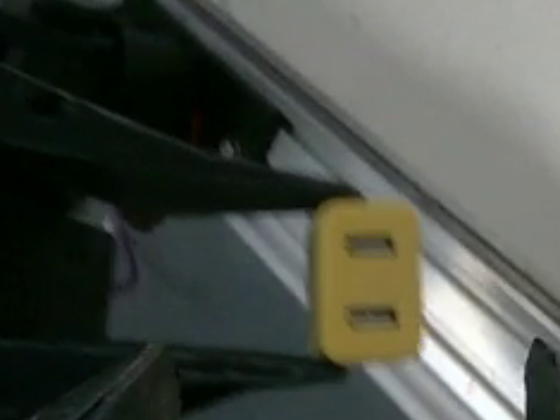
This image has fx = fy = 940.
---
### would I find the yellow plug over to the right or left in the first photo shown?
Right

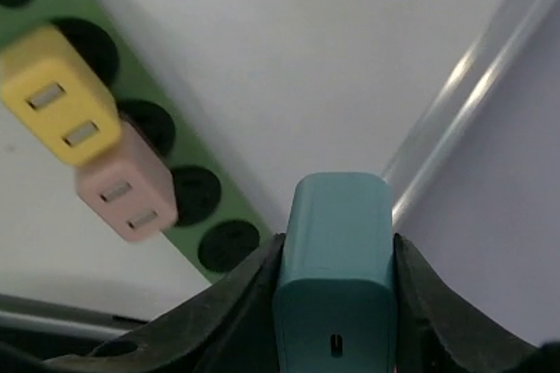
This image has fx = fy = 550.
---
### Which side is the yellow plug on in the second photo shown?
Left

